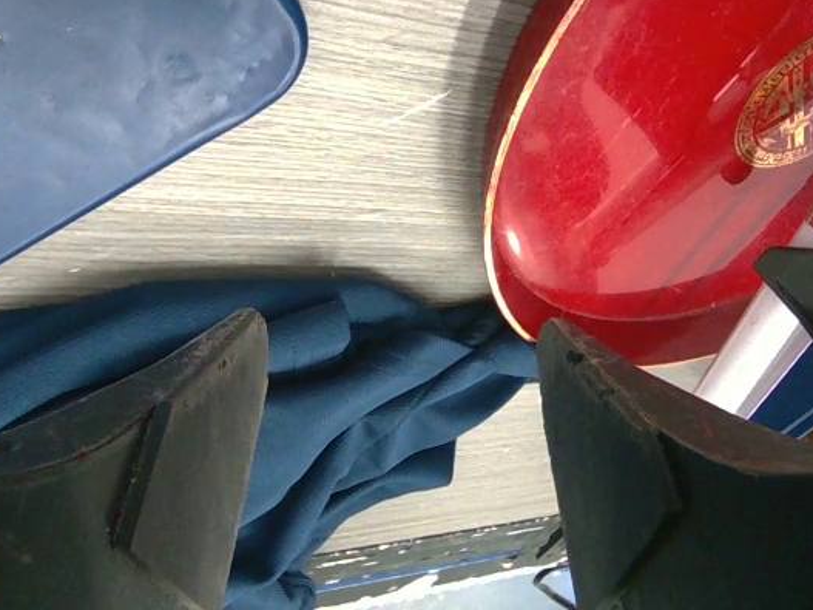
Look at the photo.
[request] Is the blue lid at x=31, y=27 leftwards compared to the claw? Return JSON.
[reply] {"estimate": true}
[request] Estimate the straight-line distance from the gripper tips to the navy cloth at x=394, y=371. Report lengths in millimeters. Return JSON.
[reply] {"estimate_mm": 124}
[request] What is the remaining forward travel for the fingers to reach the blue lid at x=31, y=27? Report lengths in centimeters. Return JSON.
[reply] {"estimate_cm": 5.8}
